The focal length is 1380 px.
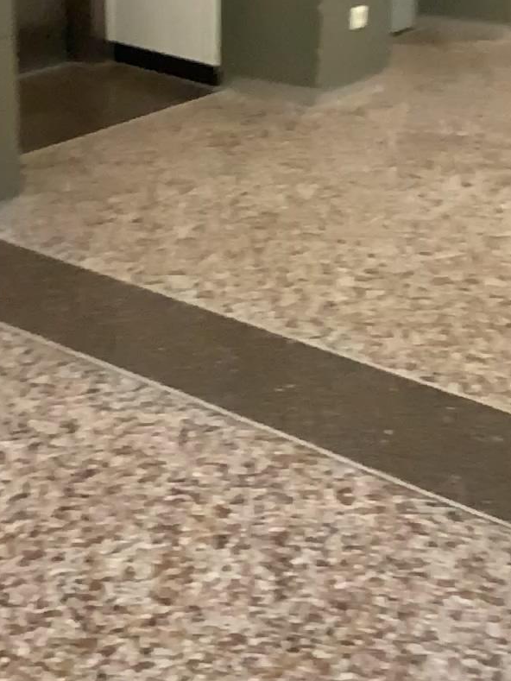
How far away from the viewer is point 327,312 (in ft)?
11.9

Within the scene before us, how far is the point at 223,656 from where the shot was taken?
7.84 feet

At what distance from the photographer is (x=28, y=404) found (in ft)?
10.4

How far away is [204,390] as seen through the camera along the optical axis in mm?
3240

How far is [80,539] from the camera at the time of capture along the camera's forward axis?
2685 mm

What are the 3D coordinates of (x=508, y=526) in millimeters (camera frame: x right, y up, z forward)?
(490, -357, 2745)

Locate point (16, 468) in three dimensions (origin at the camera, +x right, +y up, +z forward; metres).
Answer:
(-0.49, -0.26, 2.91)

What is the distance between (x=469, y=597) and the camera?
8.34ft

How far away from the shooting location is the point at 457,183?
14.9 feet

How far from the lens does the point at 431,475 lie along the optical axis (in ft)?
9.58

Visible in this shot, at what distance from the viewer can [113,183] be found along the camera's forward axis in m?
4.48
